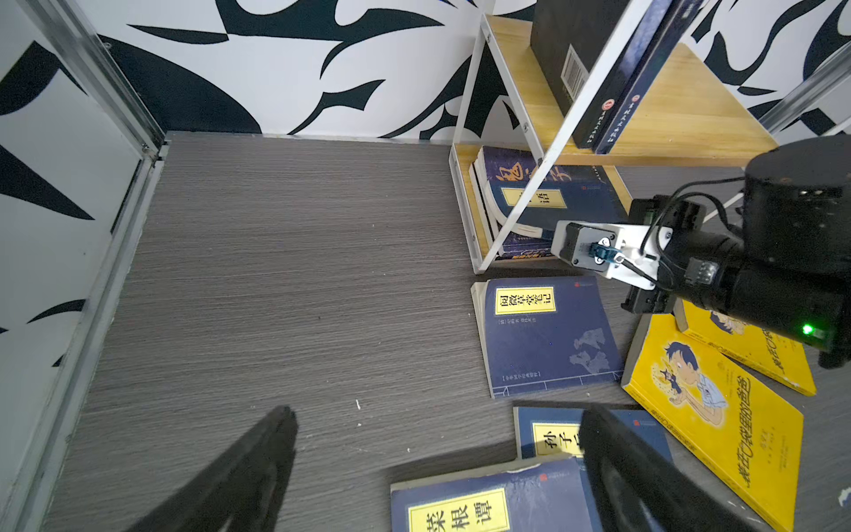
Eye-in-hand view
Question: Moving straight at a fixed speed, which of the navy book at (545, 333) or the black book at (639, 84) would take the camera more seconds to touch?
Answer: the navy book

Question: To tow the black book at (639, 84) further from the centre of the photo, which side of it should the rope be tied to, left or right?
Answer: right

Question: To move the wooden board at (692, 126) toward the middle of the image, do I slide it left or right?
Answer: left

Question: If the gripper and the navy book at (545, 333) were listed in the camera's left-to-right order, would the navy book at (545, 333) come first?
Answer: no

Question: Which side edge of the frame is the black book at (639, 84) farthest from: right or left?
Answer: left

